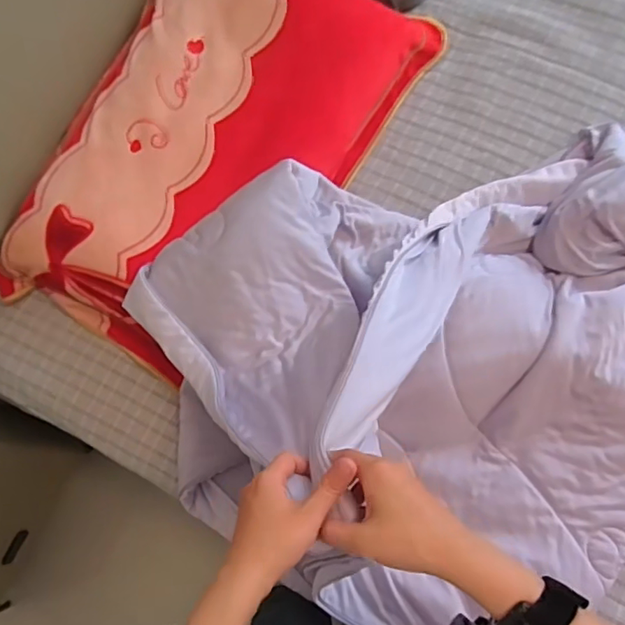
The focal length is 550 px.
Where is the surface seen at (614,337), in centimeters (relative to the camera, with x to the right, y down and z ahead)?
(40.8, 3.9, 76.6)

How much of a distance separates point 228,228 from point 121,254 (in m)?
0.19

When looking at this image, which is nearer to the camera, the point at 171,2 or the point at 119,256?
the point at 119,256

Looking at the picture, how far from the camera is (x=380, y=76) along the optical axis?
927 millimetres

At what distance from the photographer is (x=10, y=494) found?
3.580ft

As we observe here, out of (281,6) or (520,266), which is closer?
(520,266)

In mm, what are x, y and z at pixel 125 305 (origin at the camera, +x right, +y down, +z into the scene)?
(-266, -6, 775)

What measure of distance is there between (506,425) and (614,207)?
334 millimetres

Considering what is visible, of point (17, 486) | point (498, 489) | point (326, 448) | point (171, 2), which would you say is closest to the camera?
point (326, 448)

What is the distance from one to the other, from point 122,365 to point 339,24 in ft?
2.05

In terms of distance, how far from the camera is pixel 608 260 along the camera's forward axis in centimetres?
81.8

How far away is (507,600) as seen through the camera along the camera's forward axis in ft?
1.07

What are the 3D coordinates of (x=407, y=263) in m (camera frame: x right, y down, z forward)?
(0.120, -0.058, 0.717)

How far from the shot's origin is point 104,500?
5.539 ft

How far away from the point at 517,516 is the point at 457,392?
188 mm

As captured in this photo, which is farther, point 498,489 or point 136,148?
point 136,148

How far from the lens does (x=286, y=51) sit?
0.90 meters

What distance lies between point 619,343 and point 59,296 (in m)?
0.84

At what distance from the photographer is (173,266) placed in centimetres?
75.5

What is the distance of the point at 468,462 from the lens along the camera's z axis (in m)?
0.77

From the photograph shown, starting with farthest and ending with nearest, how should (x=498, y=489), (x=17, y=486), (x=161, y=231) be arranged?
1. (x=17, y=486)
2. (x=161, y=231)
3. (x=498, y=489)

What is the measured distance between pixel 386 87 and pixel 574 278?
42.5 cm

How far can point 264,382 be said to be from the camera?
0.68 metres
